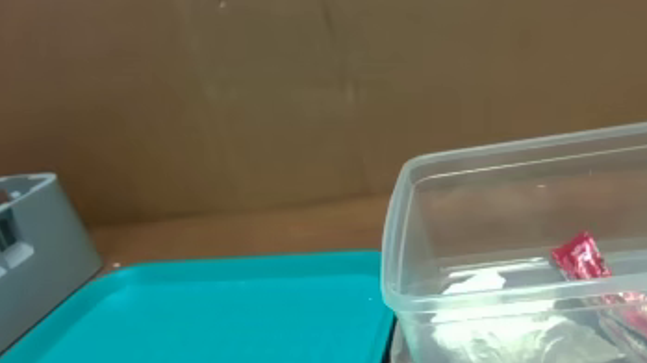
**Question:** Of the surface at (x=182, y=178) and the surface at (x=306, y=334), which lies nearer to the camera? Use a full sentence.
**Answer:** Between the surface at (x=182, y=178) and the surface at (x=306, y=334), the lens is nearest to the surface at (x=306, y=334).

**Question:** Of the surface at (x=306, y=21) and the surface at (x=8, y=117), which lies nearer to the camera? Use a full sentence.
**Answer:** Between the surface at (x=306, y=21) and the surface at (x=8, y=117), the lens is nearest to the surface at (x=306, y=21).

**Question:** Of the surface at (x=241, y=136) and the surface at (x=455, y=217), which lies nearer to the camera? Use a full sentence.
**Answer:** Between the surface at (x=241, y=136) and the surface at (x=455, y=217), the lens is nearest to the surface at (x=455, y=217).

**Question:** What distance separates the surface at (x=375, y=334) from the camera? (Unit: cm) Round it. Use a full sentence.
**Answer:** The z-distance from the camera to the surface at (x=375, y=334) is 42cm.

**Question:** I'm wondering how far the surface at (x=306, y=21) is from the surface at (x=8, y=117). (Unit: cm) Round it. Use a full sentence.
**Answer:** From the surface at (x=8, y=117) to the surface at (x=306, y=21) it is 37cm.

